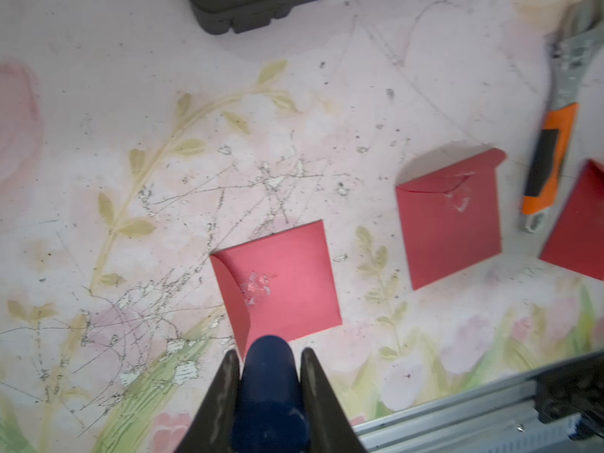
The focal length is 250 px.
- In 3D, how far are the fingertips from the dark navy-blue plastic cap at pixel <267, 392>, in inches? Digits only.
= 0.8
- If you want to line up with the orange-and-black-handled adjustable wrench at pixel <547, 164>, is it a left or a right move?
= right
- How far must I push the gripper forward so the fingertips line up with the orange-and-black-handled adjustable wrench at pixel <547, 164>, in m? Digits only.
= 0.182
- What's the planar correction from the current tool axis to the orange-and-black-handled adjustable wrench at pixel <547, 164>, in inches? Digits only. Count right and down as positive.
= 10.7, -0.8
